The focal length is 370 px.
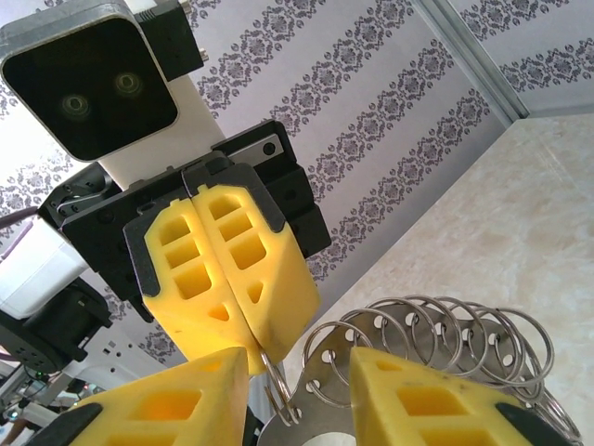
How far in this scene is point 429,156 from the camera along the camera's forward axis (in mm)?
798

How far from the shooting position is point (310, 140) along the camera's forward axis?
75.5 cm

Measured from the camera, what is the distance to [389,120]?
0.768 meters

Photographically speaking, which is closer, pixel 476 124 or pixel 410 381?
pixel 410 381

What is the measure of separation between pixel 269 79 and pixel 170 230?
656 millimetres

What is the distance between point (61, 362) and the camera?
1.312 ft

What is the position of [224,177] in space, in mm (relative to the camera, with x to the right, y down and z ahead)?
(-28, -19, 139)

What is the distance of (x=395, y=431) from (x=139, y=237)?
103mm

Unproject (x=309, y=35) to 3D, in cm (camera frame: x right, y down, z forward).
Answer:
(2.4, -37.2, 70.8)

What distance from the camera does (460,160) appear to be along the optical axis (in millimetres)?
809

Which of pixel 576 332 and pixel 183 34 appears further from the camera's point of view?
pixel 576 332

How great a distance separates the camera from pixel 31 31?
110 millimetres

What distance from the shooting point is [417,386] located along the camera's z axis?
70 mm

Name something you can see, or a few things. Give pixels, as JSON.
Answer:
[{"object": "keyring", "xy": [435, 344]}]

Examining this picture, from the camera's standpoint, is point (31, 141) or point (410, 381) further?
point (31, 141)

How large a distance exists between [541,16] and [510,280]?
42.8cm

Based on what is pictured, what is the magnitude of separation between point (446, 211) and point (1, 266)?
681 mm

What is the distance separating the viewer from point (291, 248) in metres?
0.115
